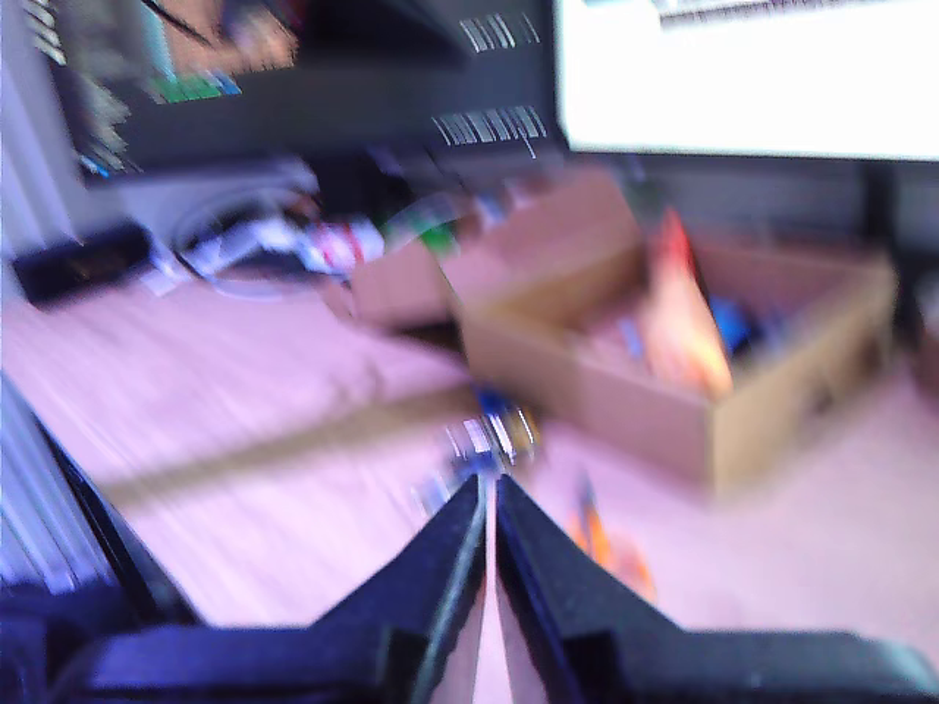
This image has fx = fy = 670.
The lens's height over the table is 247 mm.
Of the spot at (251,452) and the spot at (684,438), the spot at (684,438) is higher.
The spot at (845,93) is 156 mm above the table.
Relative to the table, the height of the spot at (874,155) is 114 mm.
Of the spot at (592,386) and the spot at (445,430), the spot at (445,430) is lower.
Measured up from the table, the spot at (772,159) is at 108 mm.
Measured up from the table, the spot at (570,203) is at 80 mm.
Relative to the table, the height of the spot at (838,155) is 113 mm.
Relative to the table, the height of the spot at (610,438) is 16 mm.
